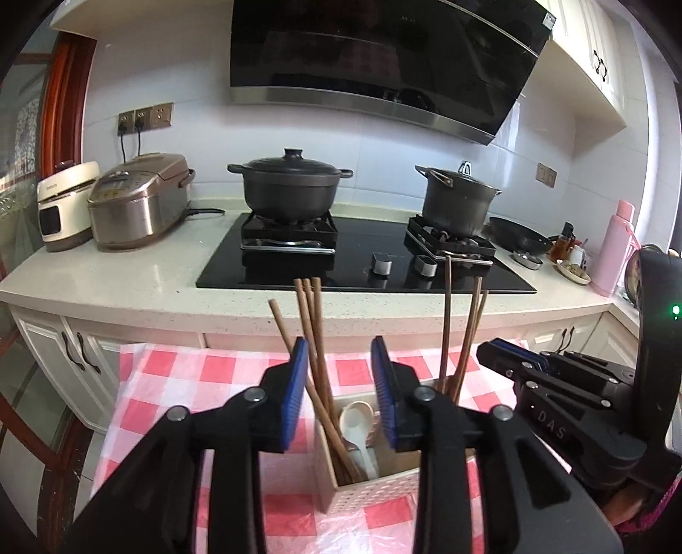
Prompt: Tell me if the point at 480,210 is nearer to the camera than 80 centimetres. True or false?
Response: true

Prompt: Which object lies further away from the lens, the point at 261,360 or the point at 566,306?
Response: point at 566,306

Prompt: How much extra distance from the camera does the point at 300,158 have compared with the point at 166,393, in centimeters? Roughly is fine. Leave out the unit.
Response: 24

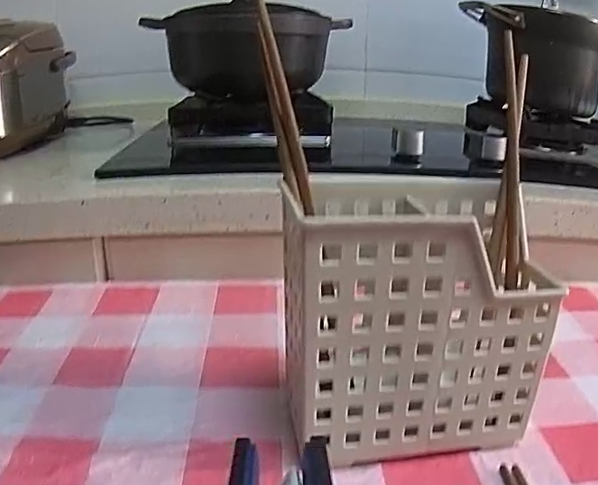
Prompt: Tell me if the point at 381,86 is nearer to the camera than 200 centimetres. True or false?
Response: true

Prompt: Which object lies further away from the lens, the point at 205,473 or the point at 199,377?
Response: point at 199,377

Prompt: How much extra distance from the camera does the point at 587,43 have compared with the point at 352,249, in centimeters? Roughly is fine. Leave out the unit.
Response: 45

